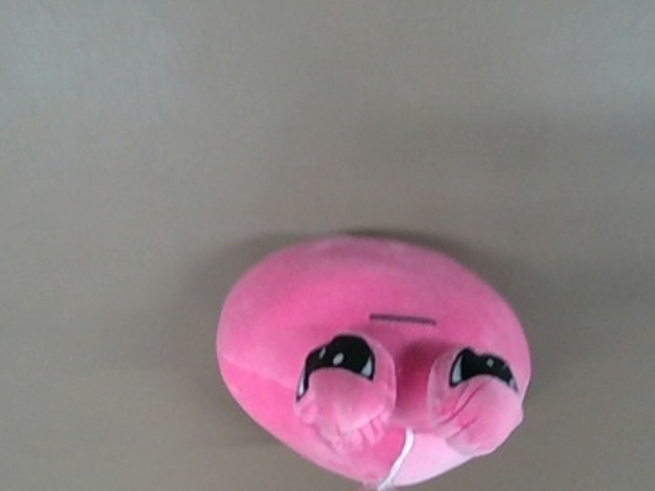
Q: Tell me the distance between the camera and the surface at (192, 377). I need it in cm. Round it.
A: The depth at the surface at (192, 377) is 50 cm.
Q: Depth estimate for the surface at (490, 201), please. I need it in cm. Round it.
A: The estimated depth of the surface at (490, 201) from the camera is 48 cm.
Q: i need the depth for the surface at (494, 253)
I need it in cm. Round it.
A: The distance from the camera to the surface at (494, 253) comes out to 49 cm.
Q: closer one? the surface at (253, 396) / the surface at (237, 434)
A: In the depth comparison of the surface at (253, 396) and the surface at (237, 434), the closer one is the surface at (253, 396).
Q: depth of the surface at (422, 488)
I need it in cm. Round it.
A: Along the camera's viewing axis, the surface at (422, 488) is 53 cm out.
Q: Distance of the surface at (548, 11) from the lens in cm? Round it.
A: The distance from the camera to the surface at (548, 11) comes out to 46 cm.
